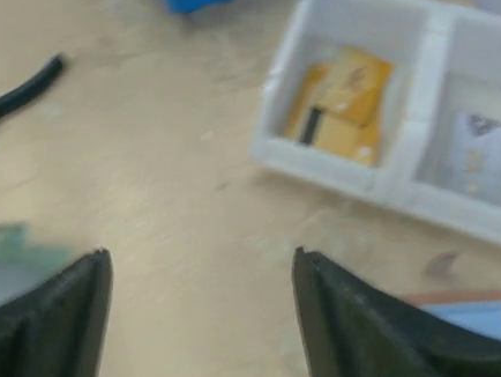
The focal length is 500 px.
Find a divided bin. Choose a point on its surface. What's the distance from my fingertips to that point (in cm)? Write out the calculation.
Where the fingertips would meet: at (201, 272), depth ≈ 14.6 cm
Divided bin: at (487, 66), depth ≈ 46.4 cm
Forward = object depth - fingertip depth = 46.4 - 14.6 = 31.8 cm
Right of the fingertips ≈ 26.2 cm
Down from the fingertips ≈ -11.2 cm
Distance = √(forward² + right² + down²) = √(31.8² + 26.2² + (-11.2)²) = 42.7 cm
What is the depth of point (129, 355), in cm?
39.5
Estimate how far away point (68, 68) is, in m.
0.522
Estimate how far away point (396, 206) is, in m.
0.406
